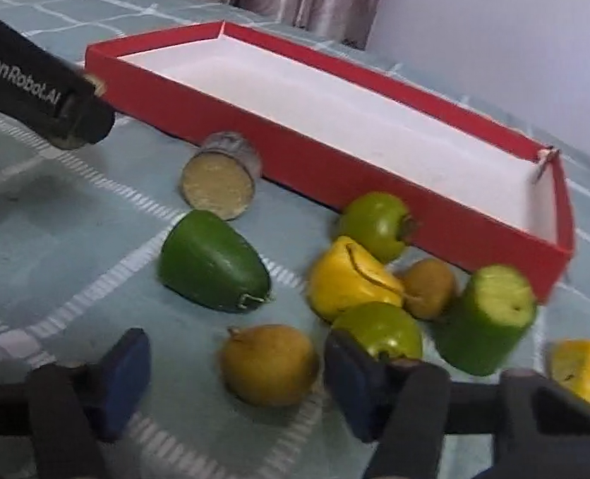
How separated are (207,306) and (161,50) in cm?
26.2

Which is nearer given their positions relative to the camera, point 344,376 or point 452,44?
point 344,376

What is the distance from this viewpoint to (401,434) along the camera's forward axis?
7.4 cm

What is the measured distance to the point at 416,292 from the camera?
0.222m

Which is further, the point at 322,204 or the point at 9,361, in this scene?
the point at 322,204

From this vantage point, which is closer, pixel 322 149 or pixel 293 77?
pixel 322 149

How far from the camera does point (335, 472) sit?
155 mm

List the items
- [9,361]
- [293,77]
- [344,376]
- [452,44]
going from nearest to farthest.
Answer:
1. [344,376]
2. [9,361]
3. [293,77]
4. [452,44]

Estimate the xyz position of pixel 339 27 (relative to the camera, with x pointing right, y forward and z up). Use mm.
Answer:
(112, 1163, 495)

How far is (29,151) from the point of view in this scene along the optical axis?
25.3 centimetres

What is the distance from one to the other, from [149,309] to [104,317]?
0.018m

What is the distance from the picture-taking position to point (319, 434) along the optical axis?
16.6 centimetres

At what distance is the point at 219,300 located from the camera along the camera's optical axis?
0.194 meters

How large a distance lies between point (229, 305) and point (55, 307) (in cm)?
6.5

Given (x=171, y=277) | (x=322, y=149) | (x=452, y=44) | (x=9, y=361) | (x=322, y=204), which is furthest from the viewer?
(x=452, y=44)

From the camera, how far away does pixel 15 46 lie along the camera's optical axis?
0.350 ft

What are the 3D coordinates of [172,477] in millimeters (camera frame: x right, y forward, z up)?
(-34, 138, -69)

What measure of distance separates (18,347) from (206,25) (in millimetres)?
355

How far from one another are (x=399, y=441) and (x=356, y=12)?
4.407ft

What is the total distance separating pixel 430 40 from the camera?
1.249 meters

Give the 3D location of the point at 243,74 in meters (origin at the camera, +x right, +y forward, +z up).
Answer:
(-0.042, 0.432, 0.141)

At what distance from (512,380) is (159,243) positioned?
0.561ft

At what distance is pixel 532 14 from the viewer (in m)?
1.074
